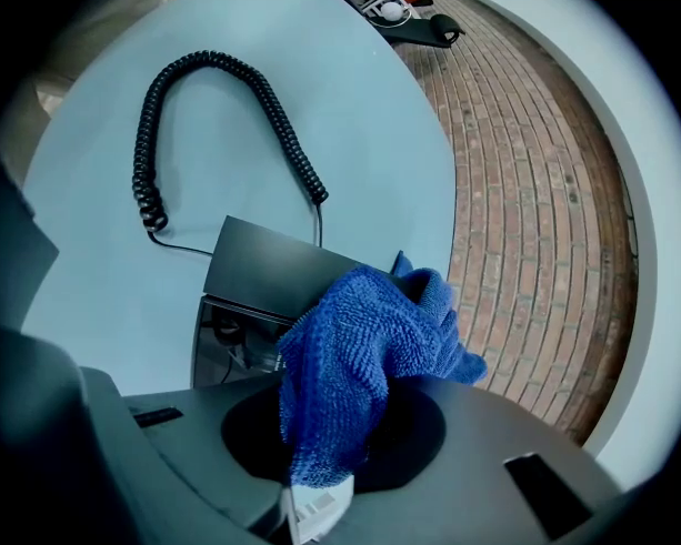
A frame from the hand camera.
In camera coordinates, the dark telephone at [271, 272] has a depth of 3.4 in.
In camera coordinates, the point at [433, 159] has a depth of 13.7 in.
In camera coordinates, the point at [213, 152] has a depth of 3.2 in.
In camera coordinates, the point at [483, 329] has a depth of 16.8 in.
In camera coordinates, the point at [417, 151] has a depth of 10.9 in.
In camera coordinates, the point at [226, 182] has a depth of 3.6 in.
